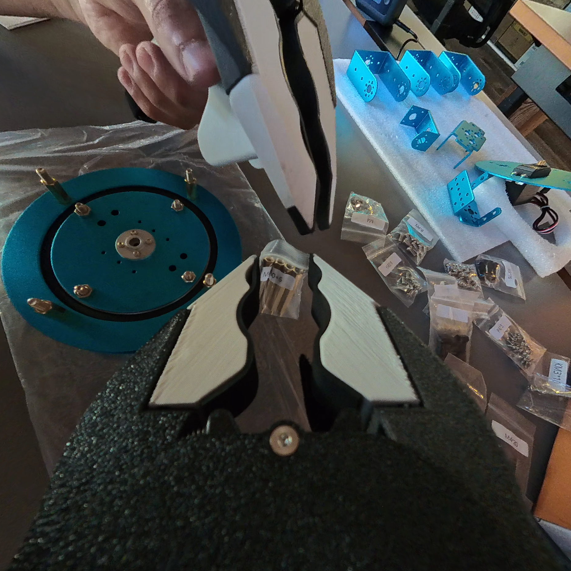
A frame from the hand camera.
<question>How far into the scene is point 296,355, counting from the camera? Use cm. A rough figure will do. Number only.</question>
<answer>17</answer>
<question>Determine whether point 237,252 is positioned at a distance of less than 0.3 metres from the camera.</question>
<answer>yes</answer>
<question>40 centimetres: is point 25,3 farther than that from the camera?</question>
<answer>no</answer>
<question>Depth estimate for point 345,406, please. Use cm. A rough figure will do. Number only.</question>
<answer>7</answer>
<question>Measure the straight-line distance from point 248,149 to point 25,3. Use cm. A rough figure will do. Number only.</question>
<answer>22</answer>
